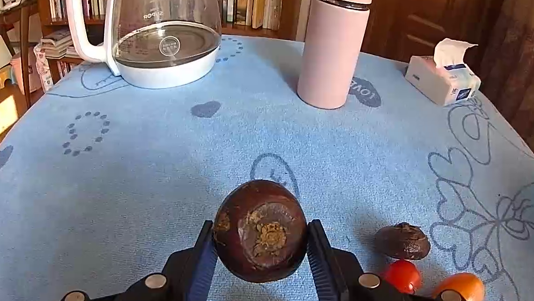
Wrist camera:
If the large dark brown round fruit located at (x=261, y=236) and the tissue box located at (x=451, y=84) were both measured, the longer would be the tissue box.
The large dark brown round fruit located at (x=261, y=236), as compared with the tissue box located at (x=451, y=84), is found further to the left in the image.
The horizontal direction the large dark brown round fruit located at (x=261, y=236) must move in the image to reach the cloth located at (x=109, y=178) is left.
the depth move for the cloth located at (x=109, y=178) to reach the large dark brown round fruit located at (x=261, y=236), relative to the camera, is closer
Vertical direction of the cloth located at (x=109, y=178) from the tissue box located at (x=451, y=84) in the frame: down
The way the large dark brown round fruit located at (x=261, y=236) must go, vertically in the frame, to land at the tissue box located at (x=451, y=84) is up.
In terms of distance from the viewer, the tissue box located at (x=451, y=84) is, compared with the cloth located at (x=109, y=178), farther.
